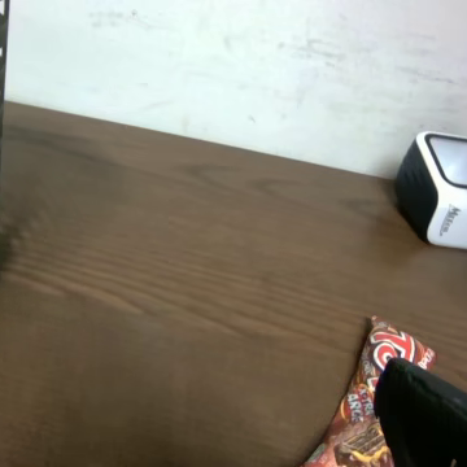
### You're trying to reach the white barcode scanner. Move left or right?
right

### How far must you still advance to be level with the white barcode scanner?
13.2 inches

